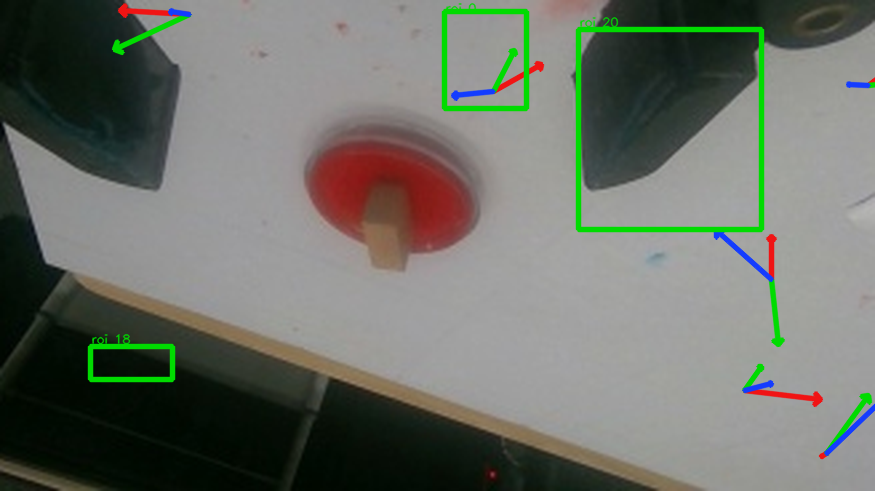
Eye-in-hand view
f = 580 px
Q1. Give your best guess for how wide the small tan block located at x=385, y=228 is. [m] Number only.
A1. 0.020

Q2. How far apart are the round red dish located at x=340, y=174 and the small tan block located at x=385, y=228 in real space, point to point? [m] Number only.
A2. 0.035

